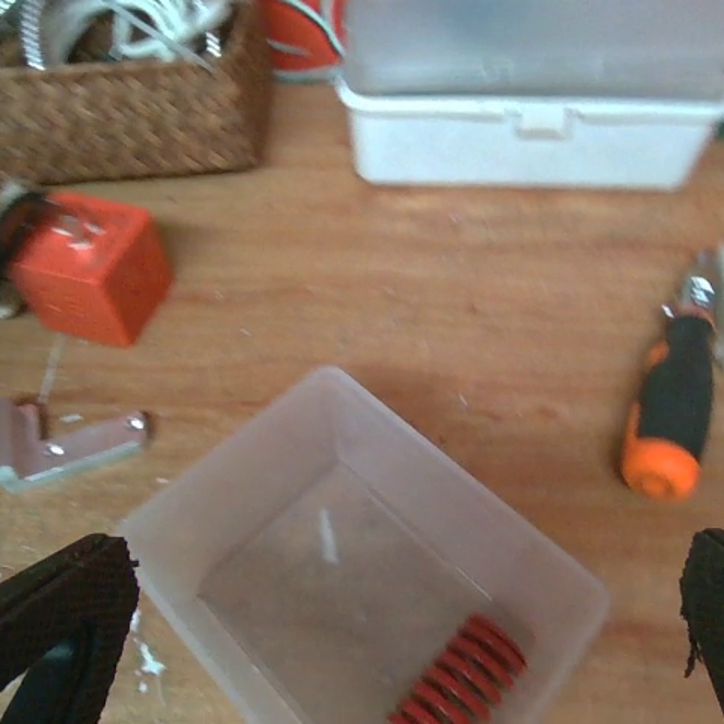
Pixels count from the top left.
What's the along-axis gap between the gripper tips and the red spring @ (456, 670) (centimetres)? Looks like 7.4 cm.
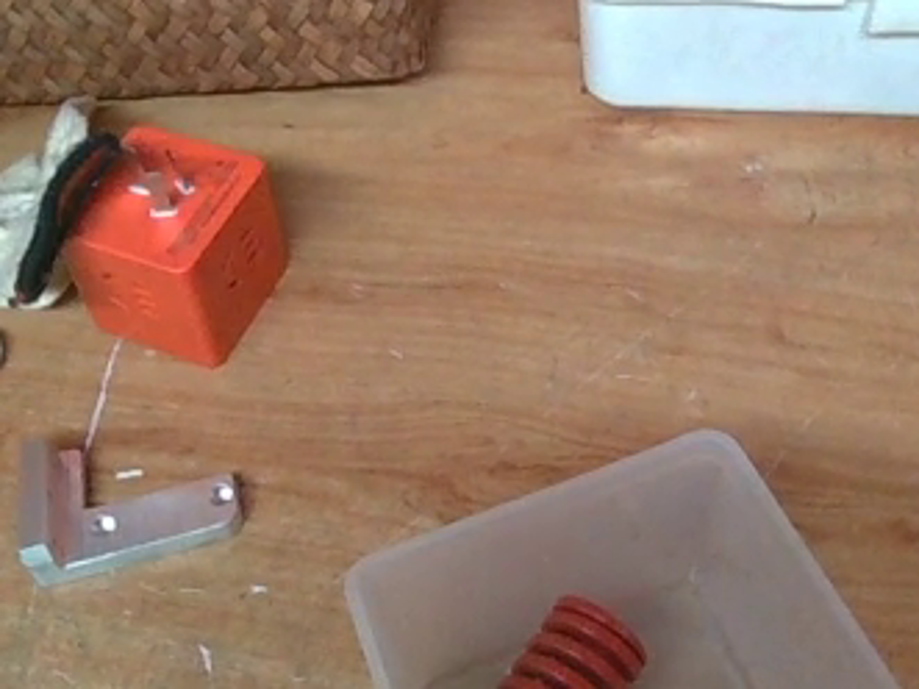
What's the along-axis gap between the gripper tips and the orange cube @ (173, 248) (centimetres)? Looks like 25.9 cm.
